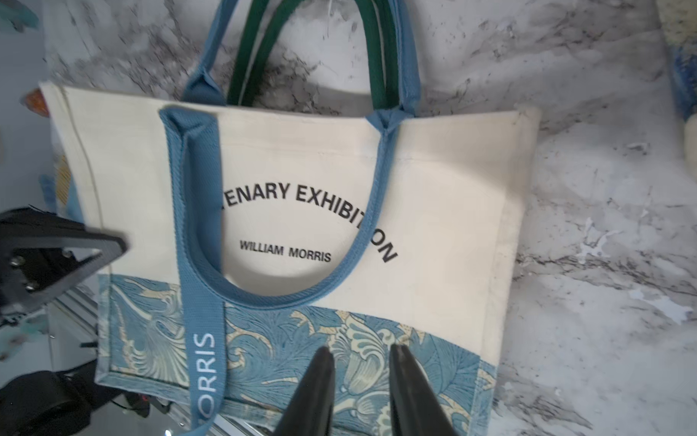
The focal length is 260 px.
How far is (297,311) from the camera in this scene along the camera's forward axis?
0.211 metres

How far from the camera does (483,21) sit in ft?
0.601

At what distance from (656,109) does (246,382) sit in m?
0.368

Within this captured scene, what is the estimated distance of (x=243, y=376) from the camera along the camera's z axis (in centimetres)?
24.5

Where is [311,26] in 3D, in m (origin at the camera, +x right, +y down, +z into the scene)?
(-0.033, -0.162, 0.233)

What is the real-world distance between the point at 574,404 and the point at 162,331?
0.369 metres

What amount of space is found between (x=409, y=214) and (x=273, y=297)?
0.126m

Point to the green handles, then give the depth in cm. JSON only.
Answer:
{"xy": [378, 50], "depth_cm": 20.6}

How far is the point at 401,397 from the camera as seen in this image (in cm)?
7.2

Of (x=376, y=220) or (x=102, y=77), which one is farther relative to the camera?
(x=102, y=77)

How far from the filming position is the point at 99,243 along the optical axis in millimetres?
218

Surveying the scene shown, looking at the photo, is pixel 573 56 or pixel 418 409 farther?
pixel 573 56

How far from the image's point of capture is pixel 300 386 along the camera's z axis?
7.2 centimetres

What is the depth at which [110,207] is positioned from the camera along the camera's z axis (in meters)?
0.221

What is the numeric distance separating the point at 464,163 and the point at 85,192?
0.298 meters

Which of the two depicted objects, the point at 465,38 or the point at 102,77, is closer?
the point at 465,38

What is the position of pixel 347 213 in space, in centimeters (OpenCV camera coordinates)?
(0.0, -0.3, 19.6)

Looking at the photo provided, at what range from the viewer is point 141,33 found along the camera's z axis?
12.97 inches

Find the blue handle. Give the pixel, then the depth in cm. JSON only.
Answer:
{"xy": [198, 212], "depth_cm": 20.4}
